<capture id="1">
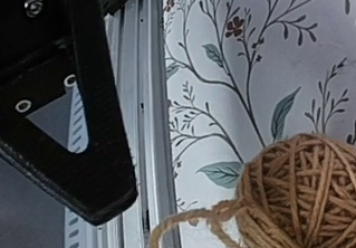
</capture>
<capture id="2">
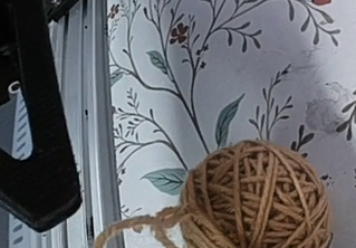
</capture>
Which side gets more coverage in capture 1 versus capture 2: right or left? left
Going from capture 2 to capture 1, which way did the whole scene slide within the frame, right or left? right
